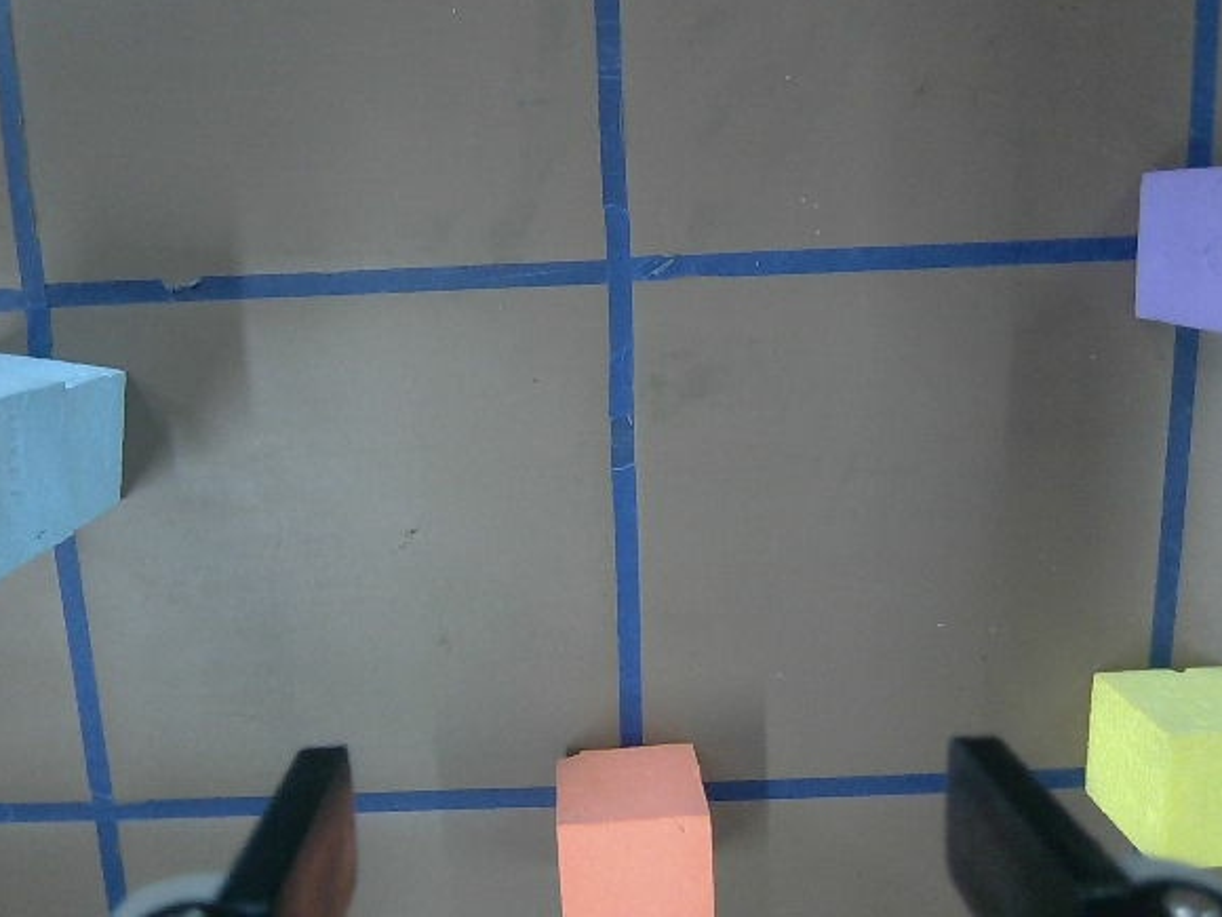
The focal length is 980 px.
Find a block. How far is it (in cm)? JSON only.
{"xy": [635, 821], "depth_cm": 38.4}
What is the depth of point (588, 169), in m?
0.396
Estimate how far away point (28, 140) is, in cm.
39.7
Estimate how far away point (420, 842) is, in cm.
45.3
